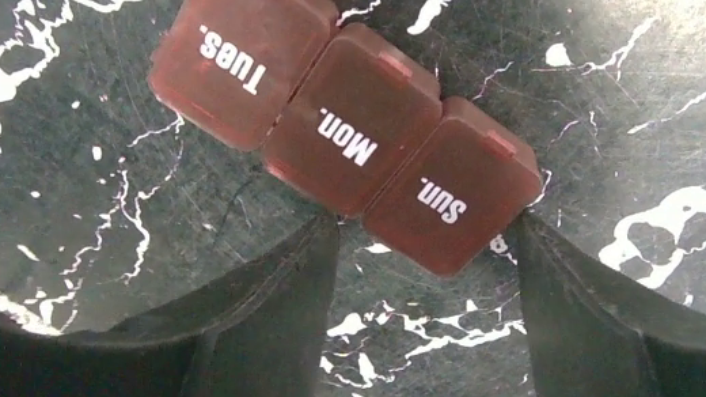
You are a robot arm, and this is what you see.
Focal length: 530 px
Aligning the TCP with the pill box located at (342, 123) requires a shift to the left.
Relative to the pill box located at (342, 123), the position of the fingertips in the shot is lower.
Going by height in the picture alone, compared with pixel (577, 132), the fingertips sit lower.
